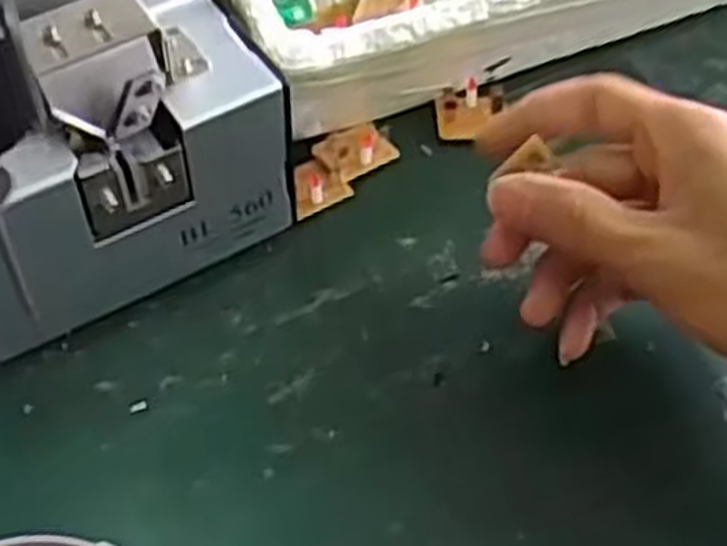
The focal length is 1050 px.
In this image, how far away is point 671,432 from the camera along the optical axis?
36.2cm

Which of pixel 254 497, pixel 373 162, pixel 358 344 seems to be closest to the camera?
pixel 254 497

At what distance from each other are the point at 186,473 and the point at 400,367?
8.4 cm

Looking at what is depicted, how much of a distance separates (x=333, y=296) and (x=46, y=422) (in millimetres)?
112

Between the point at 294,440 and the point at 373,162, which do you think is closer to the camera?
the point at 294,440

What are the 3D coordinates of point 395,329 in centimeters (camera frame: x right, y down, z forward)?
(1.2, 2.1, 38.3)

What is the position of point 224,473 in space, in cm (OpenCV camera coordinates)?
(-4.6, 6.7, 34.7)

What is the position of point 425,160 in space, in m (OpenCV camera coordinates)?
(0.026, -0.047, 0.436)

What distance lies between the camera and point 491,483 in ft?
1.144

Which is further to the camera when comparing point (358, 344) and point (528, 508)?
point (358, 344)

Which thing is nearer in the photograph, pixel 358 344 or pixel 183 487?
pixel 183 487

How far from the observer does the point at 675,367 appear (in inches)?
14.61

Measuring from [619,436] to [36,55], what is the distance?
230 mm

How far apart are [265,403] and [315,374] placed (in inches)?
0.81

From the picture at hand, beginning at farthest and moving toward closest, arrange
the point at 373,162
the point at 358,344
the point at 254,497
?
the point at 373,162 > the point at 358,344 > the point at 254,497

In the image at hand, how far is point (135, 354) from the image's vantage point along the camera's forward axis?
37.7 centimetres

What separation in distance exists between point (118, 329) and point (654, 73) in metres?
0.259

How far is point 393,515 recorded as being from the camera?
338mm

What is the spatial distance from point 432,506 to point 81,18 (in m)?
0.192

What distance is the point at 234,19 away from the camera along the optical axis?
370 mm

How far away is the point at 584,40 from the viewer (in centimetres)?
45.7

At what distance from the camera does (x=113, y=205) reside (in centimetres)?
34.2

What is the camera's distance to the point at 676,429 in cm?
36.2
